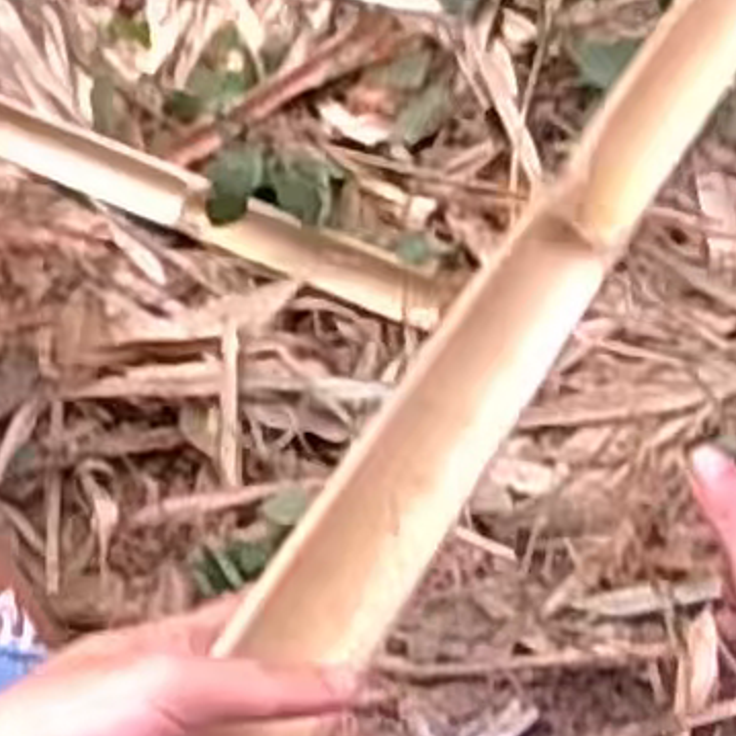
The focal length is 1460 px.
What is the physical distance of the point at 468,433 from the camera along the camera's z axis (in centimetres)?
56.7

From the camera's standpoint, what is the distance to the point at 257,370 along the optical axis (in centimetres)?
121.5

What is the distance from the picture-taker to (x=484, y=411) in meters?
0.57

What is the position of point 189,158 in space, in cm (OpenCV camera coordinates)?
(-16.3, -19.0, 134.8)

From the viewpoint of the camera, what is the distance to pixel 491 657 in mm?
1024

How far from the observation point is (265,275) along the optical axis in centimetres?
128.5

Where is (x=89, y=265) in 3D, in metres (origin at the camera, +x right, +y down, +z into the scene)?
(-0.244, -0.089, 1.291)

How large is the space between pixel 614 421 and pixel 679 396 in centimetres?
5.7

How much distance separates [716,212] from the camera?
1.33 metres

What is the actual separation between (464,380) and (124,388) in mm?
674

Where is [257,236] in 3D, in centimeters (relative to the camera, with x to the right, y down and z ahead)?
(-9.6, -11.3, 127.4)

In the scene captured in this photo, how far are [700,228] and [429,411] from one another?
31.86 inches

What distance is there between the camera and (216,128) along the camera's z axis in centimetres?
135.6

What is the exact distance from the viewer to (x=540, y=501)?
1.08 metres

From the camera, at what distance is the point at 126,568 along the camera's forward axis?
1.09 metres

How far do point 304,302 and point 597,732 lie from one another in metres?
0.45
